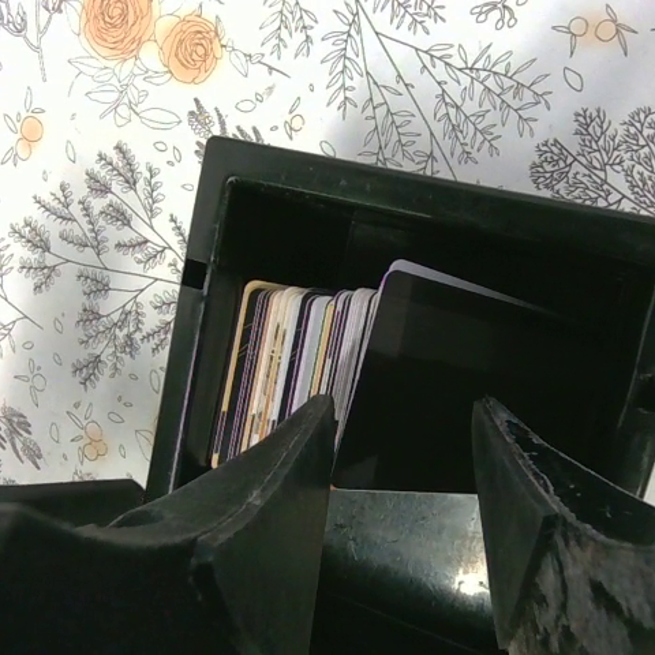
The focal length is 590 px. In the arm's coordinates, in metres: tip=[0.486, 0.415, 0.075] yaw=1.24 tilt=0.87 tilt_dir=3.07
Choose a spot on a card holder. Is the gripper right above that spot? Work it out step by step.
Card holder: pixel (543, 244)
Where the gripper would land: (403, 406)
Error right in the picture ≈ 0.035 m
Error up in the picture ≈ 0.039 m
Picture right, in the arm's axes = (cos(yaw), sin(yaw)) = (cos(1.24), sin(1.24)) = (0.325, 0.946)
Picture up, in the arm's axes = (-sin(yaw), cos(yaw)) = (-0.946, 0.325)
Move = error right × picture right + error up × picture up = 0.035 × (0.325, 0.946) + 0.039 × (-0.946, 0.325) = (-0.026, 0.046) m
Target = tip + move = (0.486, 0.415) + (-0.026, 0.046) = (0.460, 0.461) m
Length of the move = √((-0.026)² + 0.046²) = 0.053 m
Lined up (within 0.02 m)? 0.053 ≥ 0.02, so no
